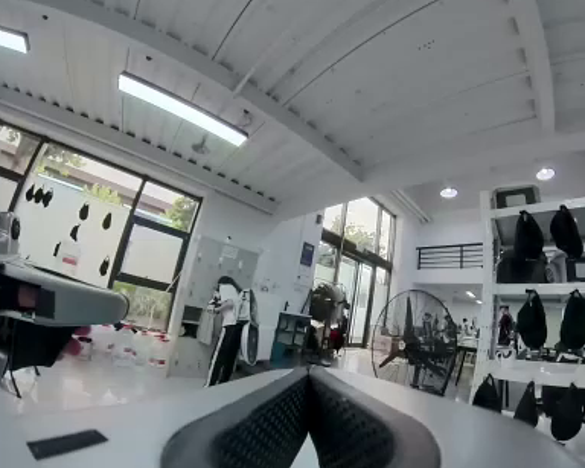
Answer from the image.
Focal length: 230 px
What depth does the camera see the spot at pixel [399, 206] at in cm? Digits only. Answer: 653
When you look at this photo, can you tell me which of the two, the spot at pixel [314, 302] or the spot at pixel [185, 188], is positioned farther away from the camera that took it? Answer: spot at pixel [314, 302]
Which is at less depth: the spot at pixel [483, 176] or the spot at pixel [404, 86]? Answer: spot at pixel [404, 86]
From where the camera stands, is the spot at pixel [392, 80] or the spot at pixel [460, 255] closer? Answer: spot at pixel [392, 80]
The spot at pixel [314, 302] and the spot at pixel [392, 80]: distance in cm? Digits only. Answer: 376
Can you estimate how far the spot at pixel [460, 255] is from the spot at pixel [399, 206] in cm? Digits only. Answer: 239
